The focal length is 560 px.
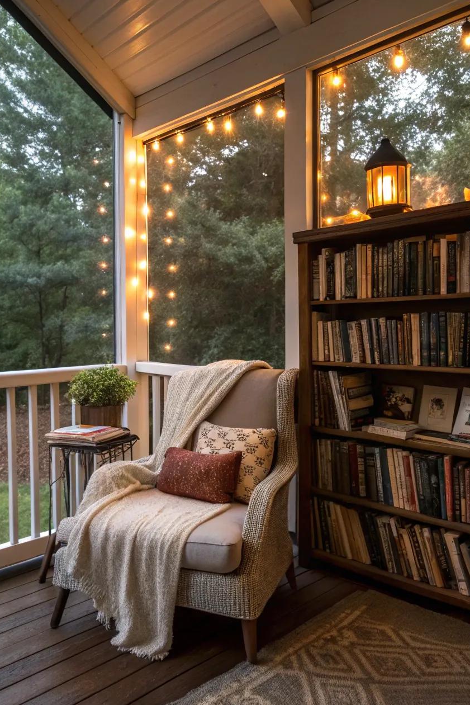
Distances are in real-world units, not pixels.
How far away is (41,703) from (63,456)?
1.16 metres

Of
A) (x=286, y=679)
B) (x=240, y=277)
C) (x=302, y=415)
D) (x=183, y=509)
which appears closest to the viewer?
(x=286, y=679)

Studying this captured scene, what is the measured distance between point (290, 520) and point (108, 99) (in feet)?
9.08

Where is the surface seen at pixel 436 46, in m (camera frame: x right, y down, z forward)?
(0.85, -1.30, 2.39)

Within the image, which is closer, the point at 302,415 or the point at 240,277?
the point at 302,415

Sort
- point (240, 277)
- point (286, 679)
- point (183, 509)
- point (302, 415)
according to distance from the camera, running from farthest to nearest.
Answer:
point (240, 277), point (302, 415), point (183, 509), point (286, 679)

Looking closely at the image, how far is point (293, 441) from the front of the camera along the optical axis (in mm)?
2469

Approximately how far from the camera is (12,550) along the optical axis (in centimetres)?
282

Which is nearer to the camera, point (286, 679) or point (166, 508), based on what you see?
point (286, 679)

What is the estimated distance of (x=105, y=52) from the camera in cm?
337

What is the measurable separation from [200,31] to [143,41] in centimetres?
38

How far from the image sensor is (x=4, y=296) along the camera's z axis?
122 inches

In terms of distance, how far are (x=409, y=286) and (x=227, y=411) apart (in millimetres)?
989

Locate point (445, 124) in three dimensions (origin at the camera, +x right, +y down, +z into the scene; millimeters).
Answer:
(883, -958, 2369)

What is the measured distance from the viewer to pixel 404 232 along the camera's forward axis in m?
2.46

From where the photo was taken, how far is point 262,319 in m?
3.06

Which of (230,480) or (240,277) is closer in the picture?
(230,480)

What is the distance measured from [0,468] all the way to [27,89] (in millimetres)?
2115

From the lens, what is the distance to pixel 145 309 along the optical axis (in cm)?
373

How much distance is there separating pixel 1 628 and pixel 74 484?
1.01 meters

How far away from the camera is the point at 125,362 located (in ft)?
12.0

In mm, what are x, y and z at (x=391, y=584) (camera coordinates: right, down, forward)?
(664, 984, 2402)

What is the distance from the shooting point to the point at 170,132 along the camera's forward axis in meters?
3.52
